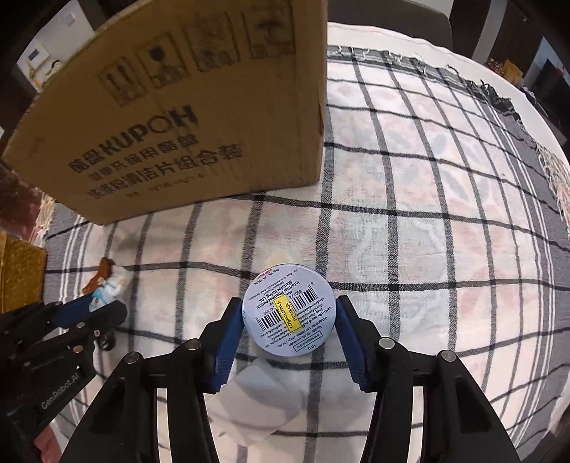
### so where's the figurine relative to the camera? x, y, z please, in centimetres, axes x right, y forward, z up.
(-13.8, 13.0, -3.1)

